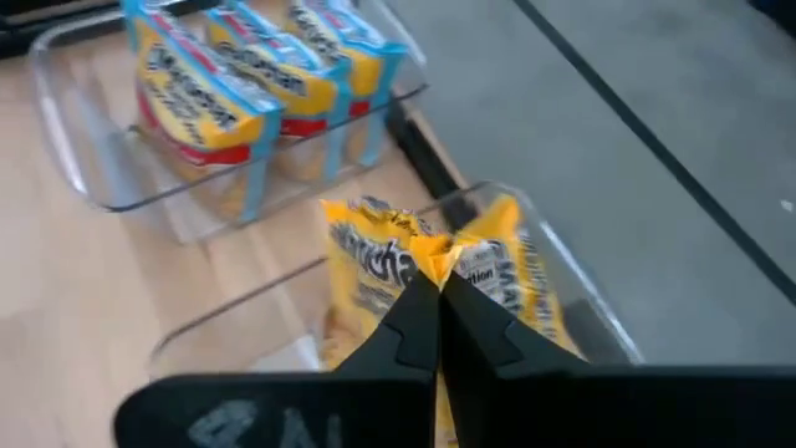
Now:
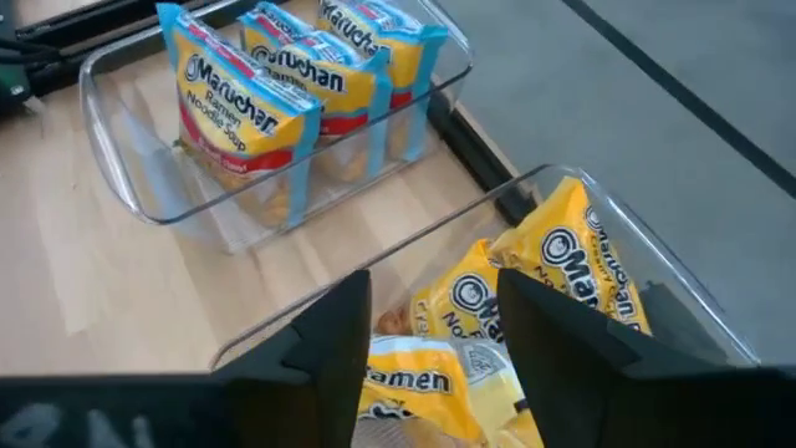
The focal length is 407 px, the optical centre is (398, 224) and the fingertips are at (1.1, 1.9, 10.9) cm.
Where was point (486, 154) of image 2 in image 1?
[438, 165]
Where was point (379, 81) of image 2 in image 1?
[340, 89]
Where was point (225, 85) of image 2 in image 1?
[186, 78]
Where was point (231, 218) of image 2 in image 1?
[186, 209]
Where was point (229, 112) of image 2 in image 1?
[189, 105]
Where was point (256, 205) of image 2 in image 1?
[212, 199]
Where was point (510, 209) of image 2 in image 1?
[455, 218]
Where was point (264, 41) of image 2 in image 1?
[229, 38]
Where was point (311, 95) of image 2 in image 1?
[273, 96]
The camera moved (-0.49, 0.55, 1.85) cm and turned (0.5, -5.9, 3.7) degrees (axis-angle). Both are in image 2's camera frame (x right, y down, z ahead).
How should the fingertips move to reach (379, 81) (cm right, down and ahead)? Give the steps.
In image 1: (340, 89)
Lens distortion: small
With the camera's turn undone = (340, 89) rotated by (-0.5, 5.9, -3.7) degrees = (374, 97)
Disparity in y = 97 - 81 = 16 px
Pixels from centre = 97 - 224 = -127 px
Depth = (focal length × move down - pixels from centre × move ahead) / disparity = (407 × 0.55 - (-127) × 1.85) / 16 = (223.85 - (-234.95)) / 16 = 458.8 / 16 = 28.7 cm
Right of the camera = (x - centre x) × depth / focal length = (379 - 398) × 28.7 / 407 = -1.3 cm
Down from the camera = (y - centre y) × depth / focal length = (81 - 224) × 28.7 / 407 = -10.1 cm
From the fingertips = (right, down, depth) - fingertips = (-1.3, -10.1, 28.7) - (1.1, 1.9, 10.9) = (-2.4, -12.0, 17.8) cm
If I closed now, would that point be between the fingertips? no
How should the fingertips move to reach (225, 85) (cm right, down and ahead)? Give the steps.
In image 1: (186, 78)
Lens distortion: small
With the camera's turn undone = (186, 78) rotated by (-0.5, 5.9, -3.7) degrees = (229, 101)
Disparity in y = 101 - 85 = 16 px
Pixels from centre = 101 - 224 = -123 px
Depth = (focal length × move down - pixels from centre × move ahead) / disparity = (407 × 0.55 - (-123) × 1.85) / 16 = (223.85 - (-227.55)) / 16 = 451.4 / 16 = 28.2 cm
Right of the camera = (x - centre x) × depth / focal length = (225 - 398) × 28.2 / 407 = -12.0 cm
Down from the camera = (y - centre y) × depth / focal length = (85 - 224) × 28.2 / 407 = -9.6 cm
From the fingertips = (right, down, depth) - fingertips = (-12.0, -9.6, 28.2) - (1.1, 1.9, 10.9) = (-13.1, -11.5, 17.3) cm
If I closed now, would that point be between the fingertips? no
